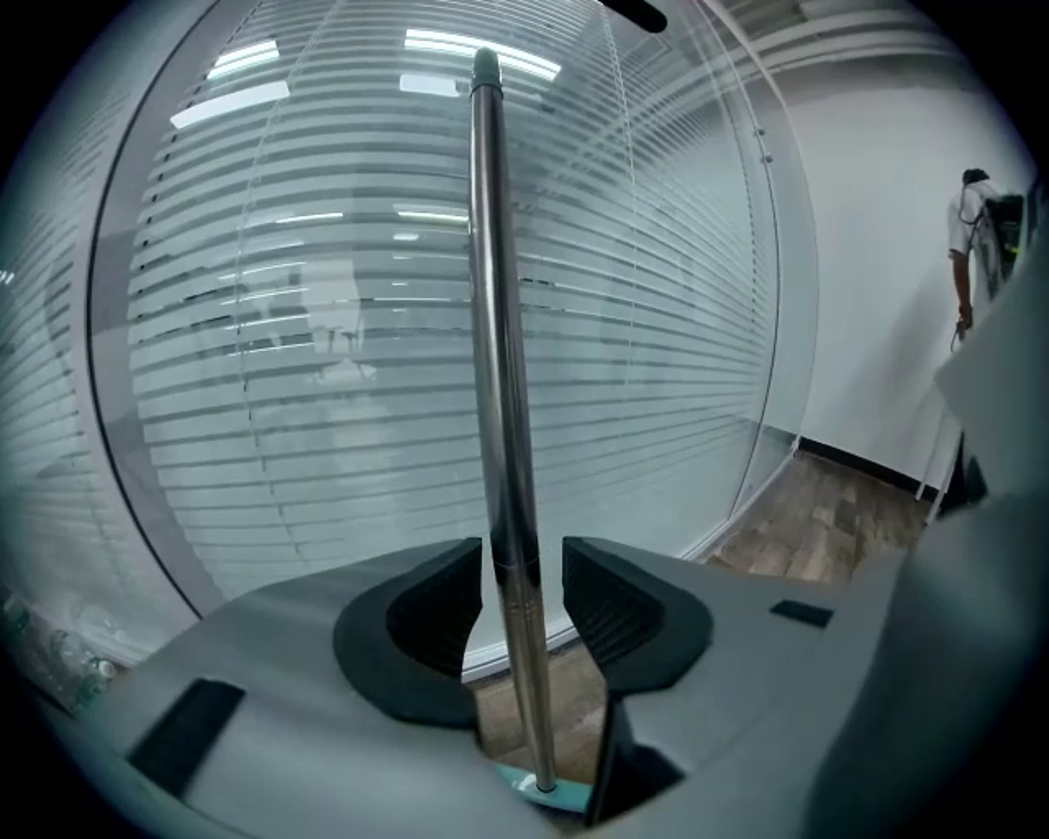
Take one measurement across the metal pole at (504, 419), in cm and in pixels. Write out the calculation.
Actual size ≈ 1.7 cm
Edges: (478, 422), (527, 418)
Apparent size = √((527 - 478)² + (422 - 418)²) = 49 px
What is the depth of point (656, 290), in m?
0.292
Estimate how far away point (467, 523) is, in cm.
26.7
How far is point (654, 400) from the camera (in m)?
0.344
